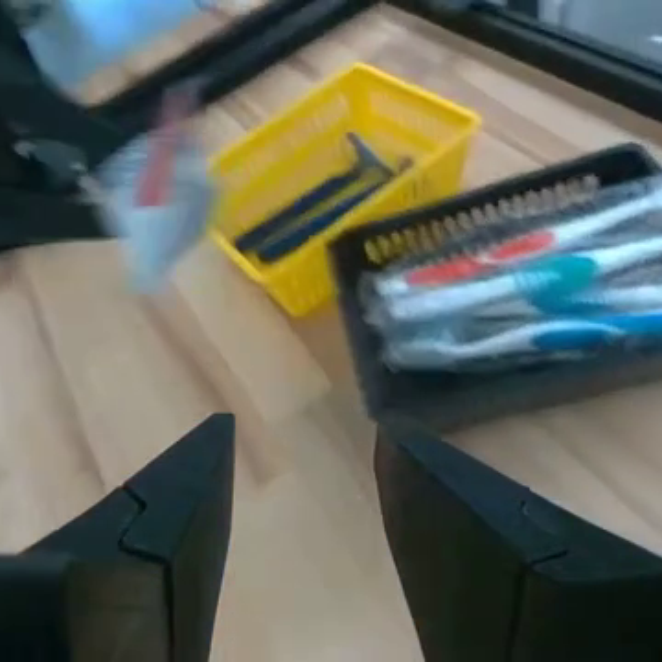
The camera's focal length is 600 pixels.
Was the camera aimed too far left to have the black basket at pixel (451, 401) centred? yes
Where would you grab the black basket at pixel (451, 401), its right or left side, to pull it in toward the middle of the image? left
